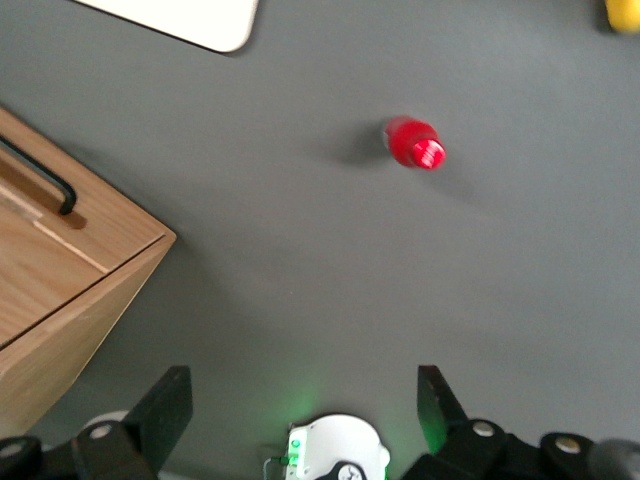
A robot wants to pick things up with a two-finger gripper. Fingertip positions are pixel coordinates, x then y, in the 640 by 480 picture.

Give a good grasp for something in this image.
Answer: [[400, 172], [435, 121]]

